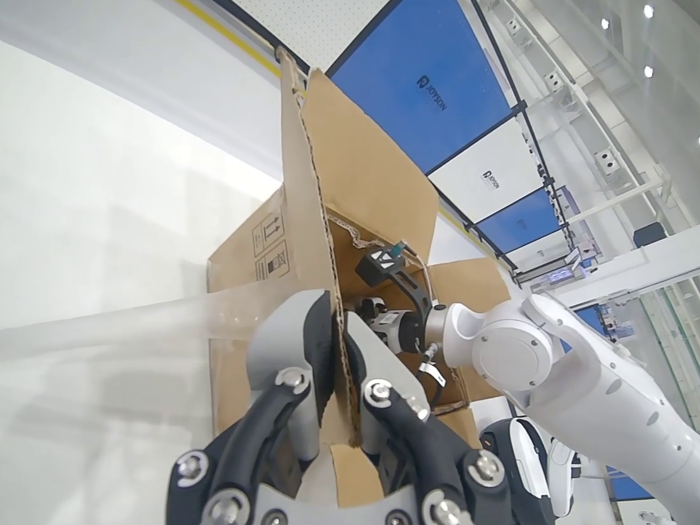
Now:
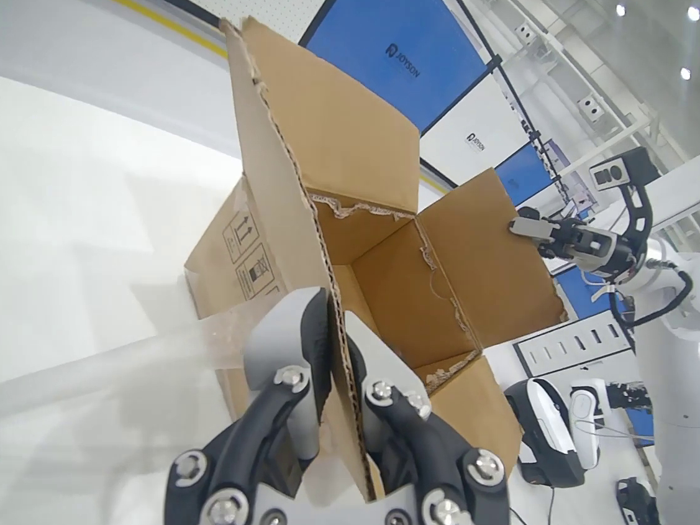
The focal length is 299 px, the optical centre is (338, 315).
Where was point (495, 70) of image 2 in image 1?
[519, 114]
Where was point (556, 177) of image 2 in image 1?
[564, 224]
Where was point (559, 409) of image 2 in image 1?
[539, 452]
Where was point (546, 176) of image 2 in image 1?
[554, 221]
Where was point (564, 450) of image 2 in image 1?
[538, 494]
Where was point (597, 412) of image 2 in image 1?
[575, 460]
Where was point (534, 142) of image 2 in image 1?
[547, 187]
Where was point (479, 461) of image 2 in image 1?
on the gripper
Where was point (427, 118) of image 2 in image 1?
[446, 151]
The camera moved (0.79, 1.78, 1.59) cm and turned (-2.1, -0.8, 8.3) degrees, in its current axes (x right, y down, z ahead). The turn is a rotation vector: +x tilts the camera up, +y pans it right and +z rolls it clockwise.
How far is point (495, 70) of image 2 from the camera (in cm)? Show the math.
Match in image 1: (519, 114)
Lens distortion: too large to triangulate
Depth ≈ 242.4 cm
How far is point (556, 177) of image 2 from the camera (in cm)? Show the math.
Match in image 1: (564, 224)
Lens distortion: too large to triangulate
Depth ≈ 405.3 cm
